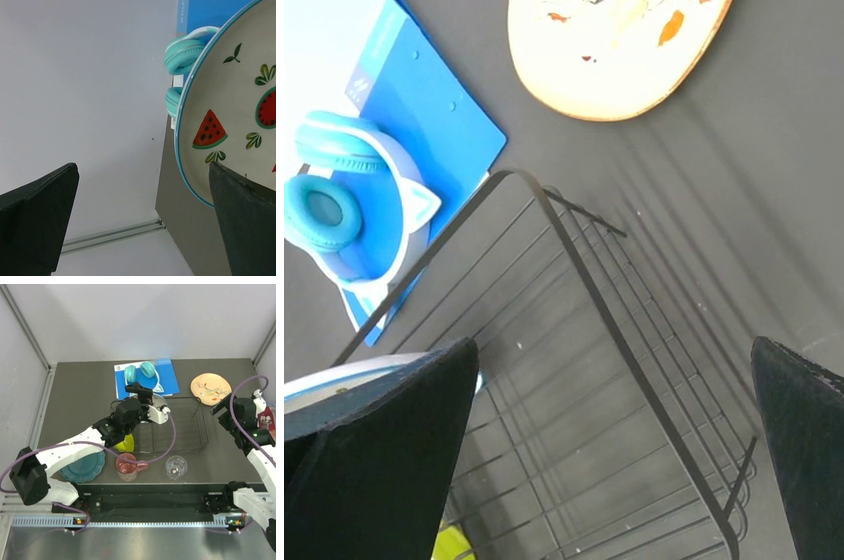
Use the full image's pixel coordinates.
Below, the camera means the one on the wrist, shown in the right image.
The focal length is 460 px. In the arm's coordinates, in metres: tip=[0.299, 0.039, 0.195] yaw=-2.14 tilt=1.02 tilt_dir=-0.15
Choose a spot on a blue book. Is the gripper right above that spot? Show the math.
Blue book: pixel (429, 105)
Going straight down, the gripper lands at: (768, 319)
Offset right in the picture ≈ -0.336 m
Offset up in the picture ≈ 0.205 m
Picture right, in the arm's axes = (cos(yaw), sin(yaw)) = (cos(-2.14), sin(-2.14)) = (-0.539, -0.842)
Picture up, in the arm's axes = (-sin(yaw), cos(yaw)) = (0.842, -0.539)
Move = offset right × picture right + offset up × picture up = -0.336 × (-0.539, -0.842) + 0.205 × (0.842, -0.539) = (0.354, 0.172) m
New position = tip + move = (0.299, 0.039) + (0.354, 0.172) = (0.653, 0.211) m
Distance to move = √(0.354² + 0.172²) = 0.394 m
Lined up (within 0.02 m)? 0.394 ≥ 0.02, so no
